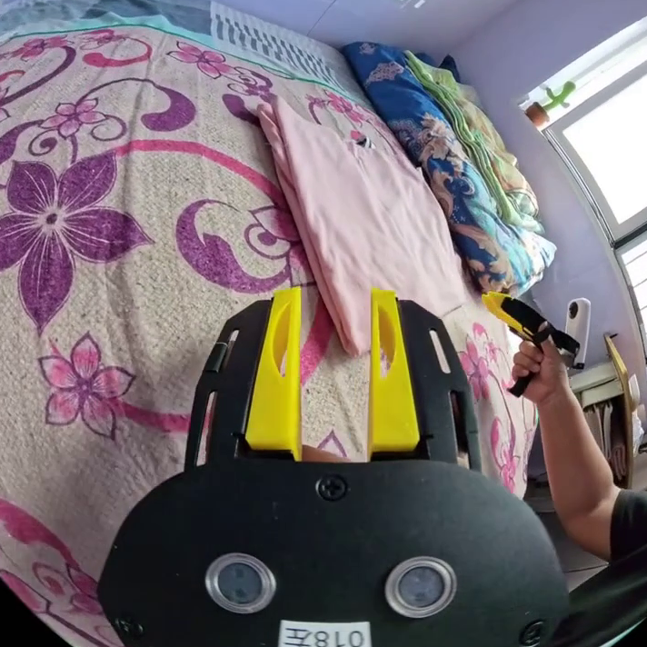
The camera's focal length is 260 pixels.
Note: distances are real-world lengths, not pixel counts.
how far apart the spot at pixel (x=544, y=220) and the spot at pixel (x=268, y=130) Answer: Roughly 49.1 inches
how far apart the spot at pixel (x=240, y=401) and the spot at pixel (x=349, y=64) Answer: Roughly 52.5 inches
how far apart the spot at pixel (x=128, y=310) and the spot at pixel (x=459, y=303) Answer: Roughly 21.3 inches
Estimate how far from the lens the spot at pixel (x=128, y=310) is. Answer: Roughly 6.1 inches
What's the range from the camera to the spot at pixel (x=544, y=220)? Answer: Roughly 32.8 inches
